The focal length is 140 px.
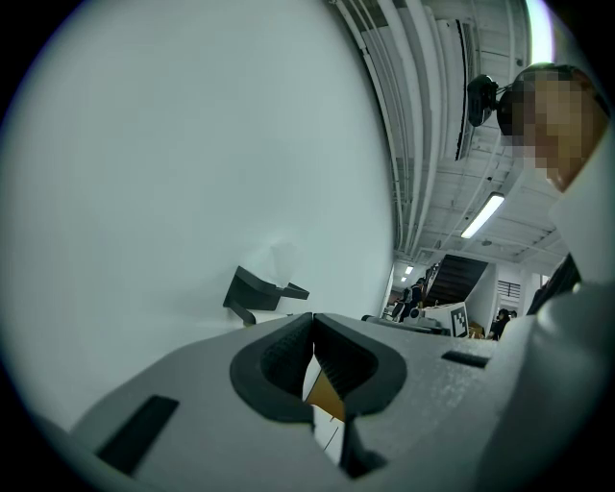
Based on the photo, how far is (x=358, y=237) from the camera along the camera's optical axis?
916 millimetres

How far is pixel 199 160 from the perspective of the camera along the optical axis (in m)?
0.189

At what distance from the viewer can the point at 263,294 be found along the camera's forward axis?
354 millimetres

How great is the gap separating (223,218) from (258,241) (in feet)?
0.322

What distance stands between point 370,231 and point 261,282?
1.081 meters

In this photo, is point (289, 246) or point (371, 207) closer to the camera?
point (289, 246)

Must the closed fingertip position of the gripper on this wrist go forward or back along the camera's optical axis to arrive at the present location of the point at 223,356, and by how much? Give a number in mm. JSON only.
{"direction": "back", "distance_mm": 56}

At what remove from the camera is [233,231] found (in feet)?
0.880

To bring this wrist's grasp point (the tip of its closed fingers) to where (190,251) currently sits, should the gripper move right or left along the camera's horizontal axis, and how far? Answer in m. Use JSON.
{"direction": "left", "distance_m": 0.211}

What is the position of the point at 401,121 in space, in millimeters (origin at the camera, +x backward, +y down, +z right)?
(-904, -1069, 798)

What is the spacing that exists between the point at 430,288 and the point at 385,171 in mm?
4096

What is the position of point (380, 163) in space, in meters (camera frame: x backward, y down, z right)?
(-1.114, -0.716, 0.628)

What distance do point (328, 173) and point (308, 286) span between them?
1.416 ft

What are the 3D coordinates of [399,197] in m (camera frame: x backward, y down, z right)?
(-1.652, -0.609, 1.163)

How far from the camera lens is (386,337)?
0.222 ft

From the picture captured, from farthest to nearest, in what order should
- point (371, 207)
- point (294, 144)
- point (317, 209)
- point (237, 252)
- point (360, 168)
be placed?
point (371, 207), point (360, 168), point (317, 209), point (294, 144), point (237, 252)

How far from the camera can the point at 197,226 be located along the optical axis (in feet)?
0.694

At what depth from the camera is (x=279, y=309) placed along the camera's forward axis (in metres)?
0.423

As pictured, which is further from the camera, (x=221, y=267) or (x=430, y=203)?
(x=430, y=203)

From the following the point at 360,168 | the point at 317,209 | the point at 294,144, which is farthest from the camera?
the point at 360,168

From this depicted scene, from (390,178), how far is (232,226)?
193.4 centimetres

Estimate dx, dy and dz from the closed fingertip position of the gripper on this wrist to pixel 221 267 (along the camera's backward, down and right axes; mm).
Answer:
(-149, -8, -181)

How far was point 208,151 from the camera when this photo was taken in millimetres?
196

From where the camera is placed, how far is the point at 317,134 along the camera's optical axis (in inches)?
16.36

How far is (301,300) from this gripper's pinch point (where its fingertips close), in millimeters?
429

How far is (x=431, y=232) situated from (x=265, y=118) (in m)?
3.543
